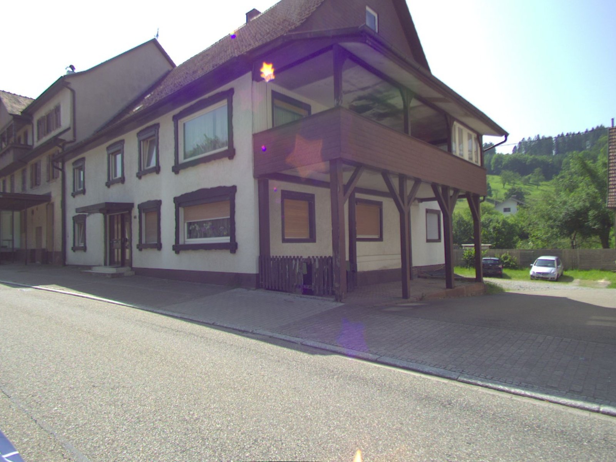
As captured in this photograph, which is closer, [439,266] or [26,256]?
[439,266]

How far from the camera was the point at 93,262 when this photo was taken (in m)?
16.6

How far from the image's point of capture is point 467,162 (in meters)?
14.0

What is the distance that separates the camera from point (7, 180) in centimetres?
2755

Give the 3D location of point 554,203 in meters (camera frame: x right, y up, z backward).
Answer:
(24.44, 2.68, -39.76)

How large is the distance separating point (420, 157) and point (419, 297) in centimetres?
383

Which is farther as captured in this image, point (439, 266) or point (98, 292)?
point (439, 266)

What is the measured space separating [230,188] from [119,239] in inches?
291

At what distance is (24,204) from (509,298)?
80.5ft

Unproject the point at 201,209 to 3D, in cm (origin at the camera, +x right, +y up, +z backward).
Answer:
(-330, 66, -1167)

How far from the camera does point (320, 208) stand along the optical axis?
11896 mm

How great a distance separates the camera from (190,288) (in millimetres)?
10842

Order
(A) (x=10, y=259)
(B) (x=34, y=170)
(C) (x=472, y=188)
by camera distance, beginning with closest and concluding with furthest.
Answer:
(C) (x=472, y=188) → (B) (x=34, y=170) → (A) (x=10, y=259)

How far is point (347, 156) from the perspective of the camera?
27.0 feet

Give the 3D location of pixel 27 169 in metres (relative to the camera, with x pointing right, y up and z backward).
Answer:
(-18.25, 3.92, -23.90)

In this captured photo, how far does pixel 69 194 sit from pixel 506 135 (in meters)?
20.2

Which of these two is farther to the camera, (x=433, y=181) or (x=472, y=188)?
(x=472, y=188)

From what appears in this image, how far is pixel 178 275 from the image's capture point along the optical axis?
12220 millimetres

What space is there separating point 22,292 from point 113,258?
469 centimetres

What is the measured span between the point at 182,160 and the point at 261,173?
12.9ft

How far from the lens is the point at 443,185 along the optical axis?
1281 cm

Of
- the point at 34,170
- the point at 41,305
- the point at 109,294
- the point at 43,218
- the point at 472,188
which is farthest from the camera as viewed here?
the point at 34,170

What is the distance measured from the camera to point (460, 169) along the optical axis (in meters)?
13.6
